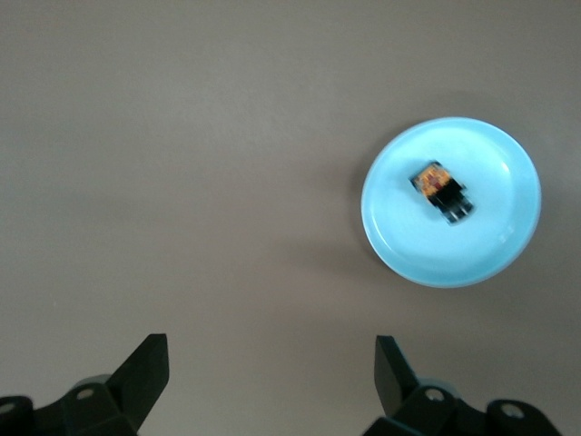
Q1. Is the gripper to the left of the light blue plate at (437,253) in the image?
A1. yes

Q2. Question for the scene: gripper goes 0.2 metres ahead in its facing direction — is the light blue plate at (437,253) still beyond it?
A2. yes

